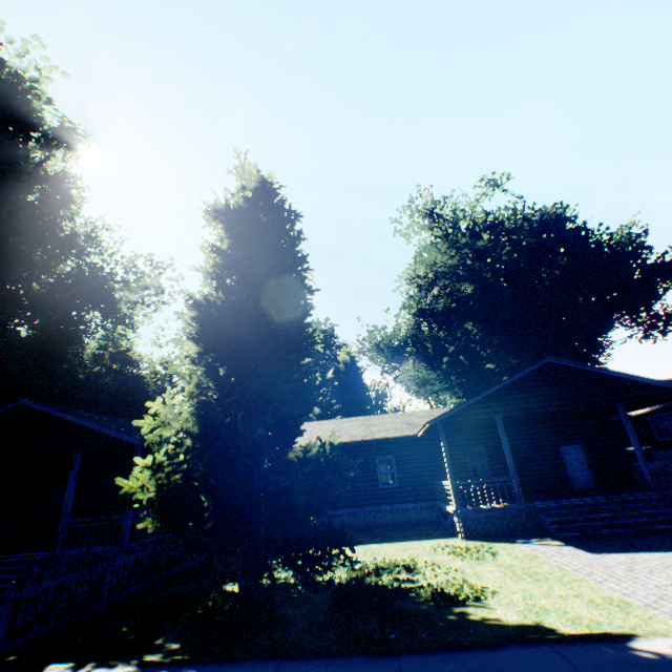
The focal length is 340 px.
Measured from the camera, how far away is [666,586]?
681cm

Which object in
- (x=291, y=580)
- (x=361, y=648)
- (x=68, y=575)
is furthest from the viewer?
(x=291, y=580)

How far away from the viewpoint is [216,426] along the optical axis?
7.80 meters

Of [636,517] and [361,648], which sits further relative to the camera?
[636,517]

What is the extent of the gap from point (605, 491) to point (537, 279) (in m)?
19.8

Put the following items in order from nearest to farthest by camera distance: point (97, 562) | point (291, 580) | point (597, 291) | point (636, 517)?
point (97, 562) → point (291, 580) → point (636, 517) → point (597, 291)

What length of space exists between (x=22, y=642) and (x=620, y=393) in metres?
20.1

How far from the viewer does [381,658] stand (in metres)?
4.90

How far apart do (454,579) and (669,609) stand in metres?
4.04

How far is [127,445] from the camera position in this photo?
521 inches

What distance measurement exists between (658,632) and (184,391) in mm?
10560

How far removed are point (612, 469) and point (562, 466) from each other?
2.43 metres

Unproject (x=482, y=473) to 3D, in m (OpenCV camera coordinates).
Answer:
(11.83, 11.07, 27.14)

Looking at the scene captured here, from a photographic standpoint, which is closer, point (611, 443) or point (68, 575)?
point (68, 575)

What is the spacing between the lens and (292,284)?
942 cm

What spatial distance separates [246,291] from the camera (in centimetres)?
941

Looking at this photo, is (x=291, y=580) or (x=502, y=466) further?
(x=502, y=466)

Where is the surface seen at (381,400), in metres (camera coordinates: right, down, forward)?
(10.30, 14.56, 75.75)

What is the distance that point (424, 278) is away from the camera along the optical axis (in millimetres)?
28734

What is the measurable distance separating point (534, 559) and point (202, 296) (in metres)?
12.2

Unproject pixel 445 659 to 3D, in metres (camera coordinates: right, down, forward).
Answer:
(1.54, 4.55, 4.72)

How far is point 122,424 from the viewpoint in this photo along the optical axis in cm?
1595

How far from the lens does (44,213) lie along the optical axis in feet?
66.9
